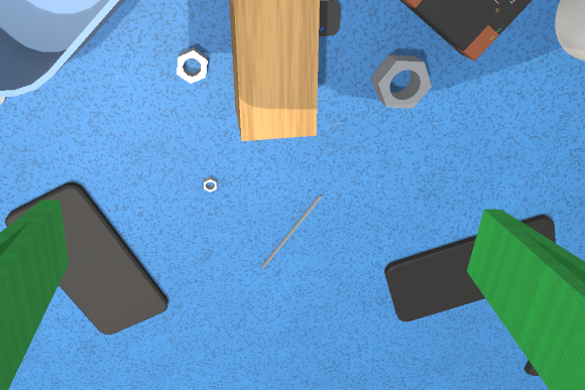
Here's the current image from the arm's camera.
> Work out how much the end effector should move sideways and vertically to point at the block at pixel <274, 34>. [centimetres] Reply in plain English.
Translate 1.7 cm to the right and 1.4 cm up.
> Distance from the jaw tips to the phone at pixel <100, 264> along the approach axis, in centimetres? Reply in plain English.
About 23.9 cm, forward only.
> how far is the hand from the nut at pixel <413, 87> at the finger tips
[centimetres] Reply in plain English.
27.3 cm away.
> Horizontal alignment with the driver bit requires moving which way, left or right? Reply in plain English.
Hmm, right.
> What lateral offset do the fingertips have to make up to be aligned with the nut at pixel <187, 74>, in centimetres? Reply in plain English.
Maybe 3.6 cm to the left.
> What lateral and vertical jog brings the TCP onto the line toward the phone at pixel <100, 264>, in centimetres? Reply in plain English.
Approximately 11.2 cm to the left and 17.5 cm down.
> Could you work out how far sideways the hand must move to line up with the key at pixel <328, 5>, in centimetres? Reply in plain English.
About 5.6 cm to the right.
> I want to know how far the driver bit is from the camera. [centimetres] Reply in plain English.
38.9 cm or so.
